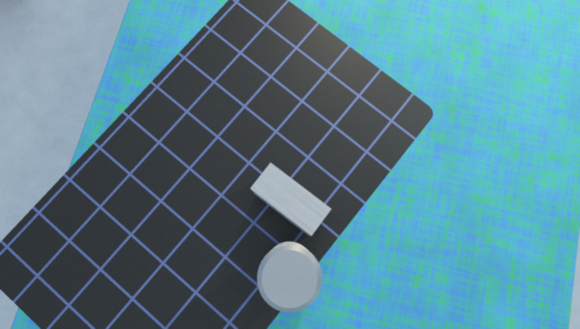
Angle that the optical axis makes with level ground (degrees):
80
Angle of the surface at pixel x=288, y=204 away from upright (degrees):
90
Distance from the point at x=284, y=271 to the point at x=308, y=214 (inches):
3.7
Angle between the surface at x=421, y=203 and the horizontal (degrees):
0
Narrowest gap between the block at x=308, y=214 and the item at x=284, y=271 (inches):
0.5
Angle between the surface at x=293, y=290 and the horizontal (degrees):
0
